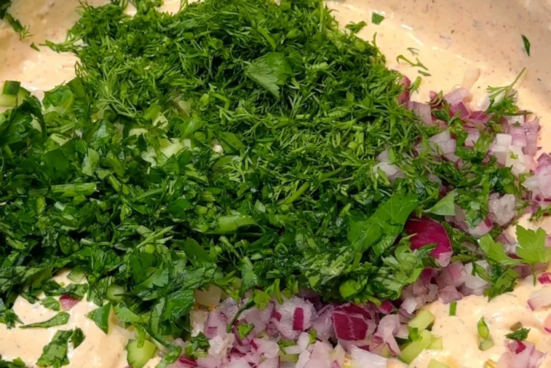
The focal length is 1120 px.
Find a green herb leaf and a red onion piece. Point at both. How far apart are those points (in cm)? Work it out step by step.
Green herb leaf: pixel (60, 349), depth ≈ 33.6 cm
Red onion piece: pixel (429, 237), depth ≈ 34.5 cm
Difference across the image ≈ 11.7 cm
Depth difference = 34.5 - 33.6 = 0.9 cm
Straight-line distance = √(difference across the image² + depth difference²) = √(11.7² + 0.9²) = 11.7 cm
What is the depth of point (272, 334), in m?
0.339
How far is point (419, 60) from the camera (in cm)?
41.2
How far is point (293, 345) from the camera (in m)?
0.334
